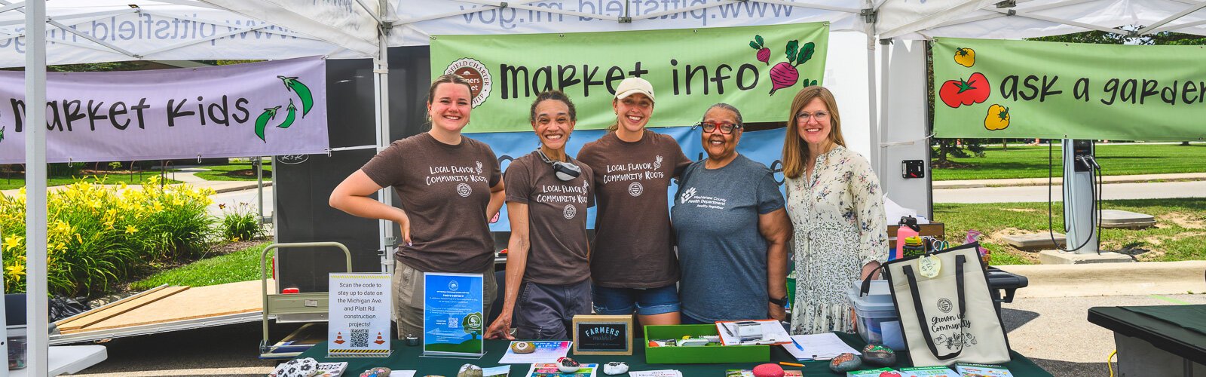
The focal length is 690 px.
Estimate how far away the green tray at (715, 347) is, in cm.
206.1
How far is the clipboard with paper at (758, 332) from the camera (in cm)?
216.4
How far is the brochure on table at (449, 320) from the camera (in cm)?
218.8
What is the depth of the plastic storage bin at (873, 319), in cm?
216.4
